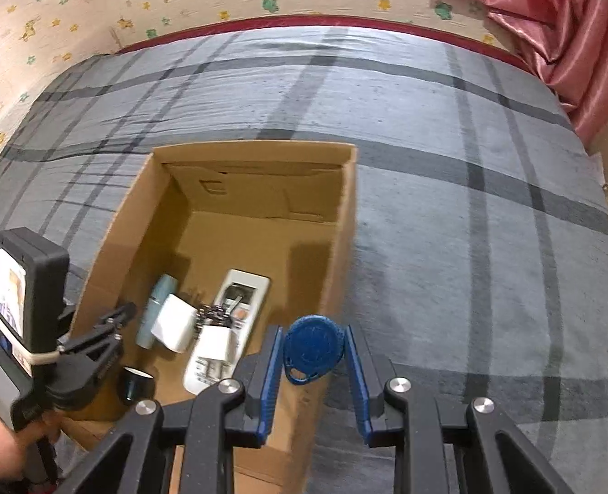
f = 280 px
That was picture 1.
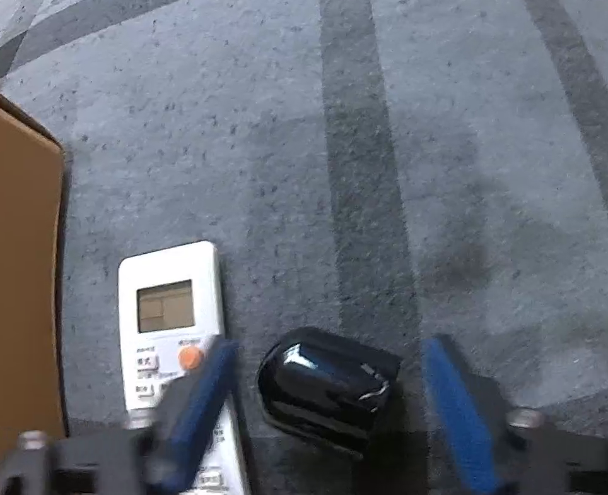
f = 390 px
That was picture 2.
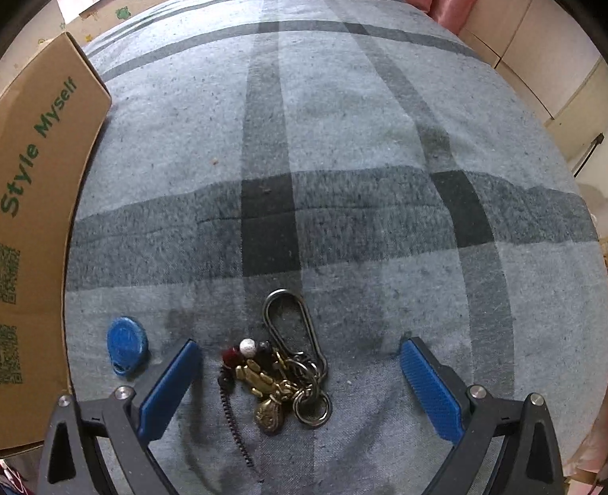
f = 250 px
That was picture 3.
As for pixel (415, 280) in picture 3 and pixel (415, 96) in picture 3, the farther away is pixel (415, 96) in picture 3.
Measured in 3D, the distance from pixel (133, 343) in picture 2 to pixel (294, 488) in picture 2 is 3 inches.
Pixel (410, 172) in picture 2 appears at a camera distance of 6 inches.
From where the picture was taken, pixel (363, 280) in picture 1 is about 11 inches away.
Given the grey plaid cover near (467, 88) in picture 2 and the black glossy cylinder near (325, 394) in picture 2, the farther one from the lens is the grey plaid cover.
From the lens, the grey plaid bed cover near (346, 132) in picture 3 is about 6 inches away.
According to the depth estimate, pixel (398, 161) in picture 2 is 6 inches from the camera.
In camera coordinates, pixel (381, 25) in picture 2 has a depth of 7 inches.
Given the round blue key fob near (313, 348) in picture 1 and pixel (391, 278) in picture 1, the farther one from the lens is pixel (391, 278) in picture 1.
